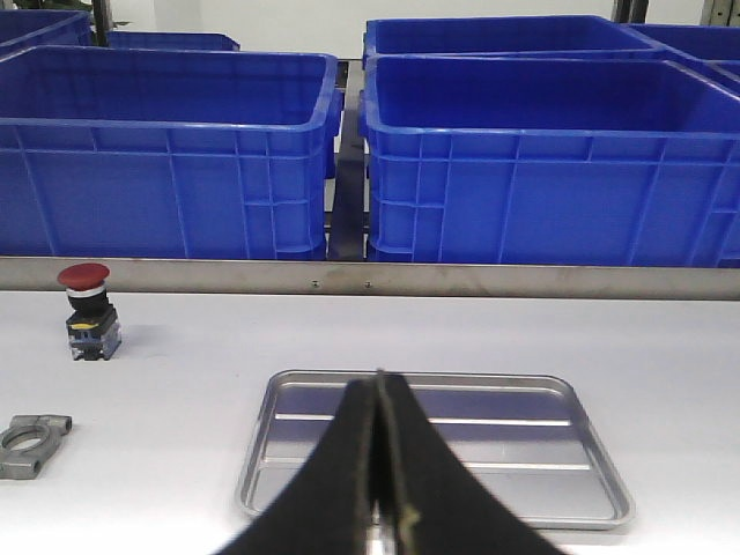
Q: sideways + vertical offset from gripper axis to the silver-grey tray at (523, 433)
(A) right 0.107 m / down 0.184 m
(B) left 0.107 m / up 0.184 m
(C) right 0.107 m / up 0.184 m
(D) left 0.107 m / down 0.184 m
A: A
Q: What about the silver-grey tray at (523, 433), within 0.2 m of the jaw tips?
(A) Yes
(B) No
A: B
